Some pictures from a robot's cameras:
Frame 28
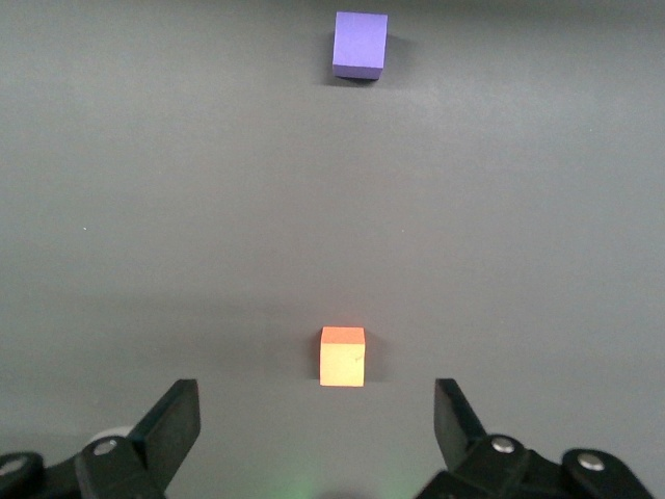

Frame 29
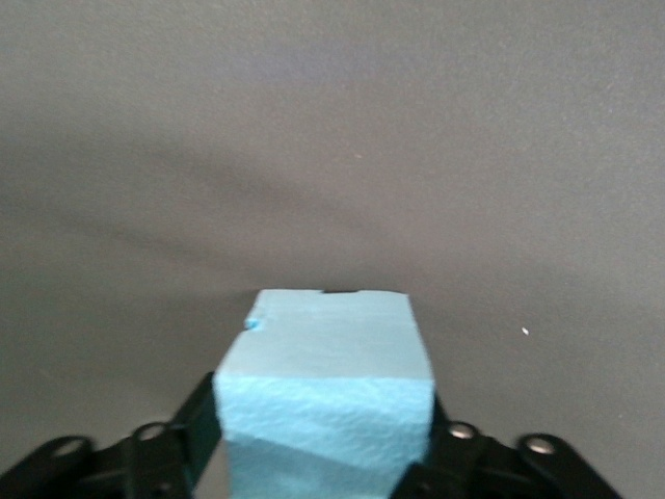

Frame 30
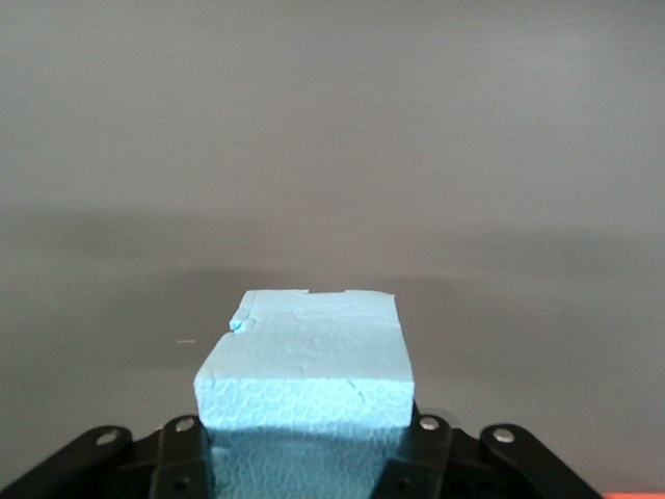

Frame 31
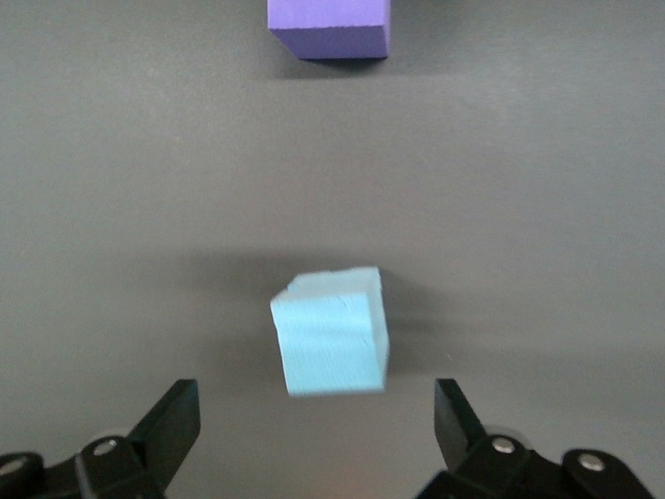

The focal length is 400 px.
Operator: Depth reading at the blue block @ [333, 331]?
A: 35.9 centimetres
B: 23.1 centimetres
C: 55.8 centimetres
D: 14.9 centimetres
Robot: B: 23.1 centimetres
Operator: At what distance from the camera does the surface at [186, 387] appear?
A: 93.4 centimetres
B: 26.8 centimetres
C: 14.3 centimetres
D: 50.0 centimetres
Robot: C: 14.3 centimetres
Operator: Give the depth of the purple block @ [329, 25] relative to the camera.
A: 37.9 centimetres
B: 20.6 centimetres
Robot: B: 20.6 centimetres
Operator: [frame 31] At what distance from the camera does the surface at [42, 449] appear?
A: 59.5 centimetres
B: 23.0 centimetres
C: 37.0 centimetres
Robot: C: 37.0 centimetres
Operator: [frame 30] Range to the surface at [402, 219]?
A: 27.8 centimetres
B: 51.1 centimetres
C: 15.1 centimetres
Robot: A: 27.8 centimetres
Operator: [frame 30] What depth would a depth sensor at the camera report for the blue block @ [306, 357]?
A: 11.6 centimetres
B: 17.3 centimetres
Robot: A: 11.6 centimetres
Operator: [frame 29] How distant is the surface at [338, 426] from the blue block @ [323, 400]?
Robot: 0.9 centimetres
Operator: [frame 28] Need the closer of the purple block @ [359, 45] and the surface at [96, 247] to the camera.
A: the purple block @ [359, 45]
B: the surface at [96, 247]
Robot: A: the purple block @ [359, 45]
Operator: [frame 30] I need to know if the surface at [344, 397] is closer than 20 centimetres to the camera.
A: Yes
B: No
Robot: A: Yes
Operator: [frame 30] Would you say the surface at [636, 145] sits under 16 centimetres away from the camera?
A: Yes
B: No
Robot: B: No
